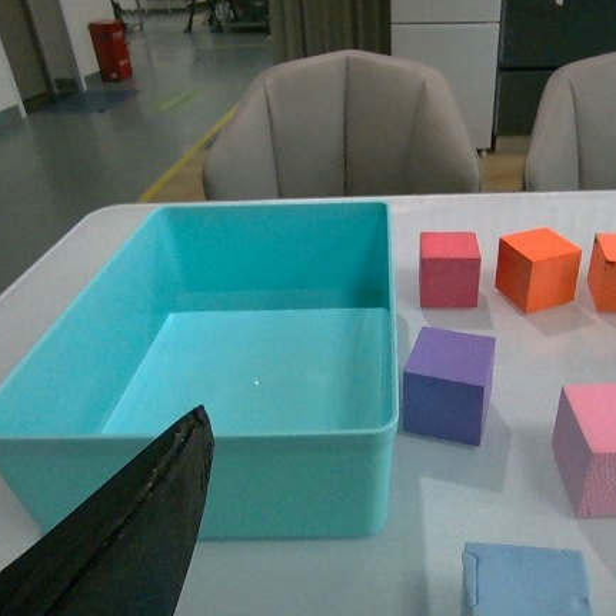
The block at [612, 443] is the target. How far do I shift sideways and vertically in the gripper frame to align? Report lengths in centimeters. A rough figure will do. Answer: Right 13 cm and down 18 cm
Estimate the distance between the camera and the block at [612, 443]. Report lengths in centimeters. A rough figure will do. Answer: Roughly 34 cm
